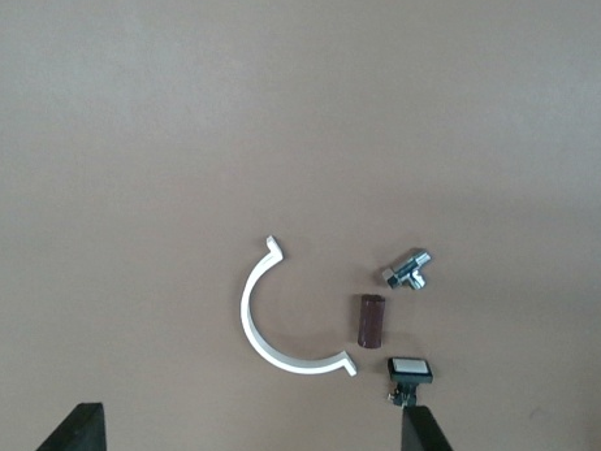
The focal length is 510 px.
Q1. How far off is the spot at [392, 102] from whoever took this picture? In inches, please. Answer in JSON.
A1. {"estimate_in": 22.9}

Q2. How far off is the spot at [354, 81] from whoever took this picture? In inches, please. Answer in JSON.
A2. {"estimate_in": 22.7}

Q3. Distance, the spot at [293, 115] to the spot at [293, 390]? In inches, please. Answer in JSON.
A3. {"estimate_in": 13.7}

Q4. Please compute the straight-line distance between the spot at [354, 81] and the spot at [392, 102]. In inches, please. Answer in JSON.
A4. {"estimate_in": 1.9}

Q5. how far the spot at [467, 225] from the spot at [536, 38]
In inches, please. Answer in JSON.
A5. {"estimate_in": 8.6}

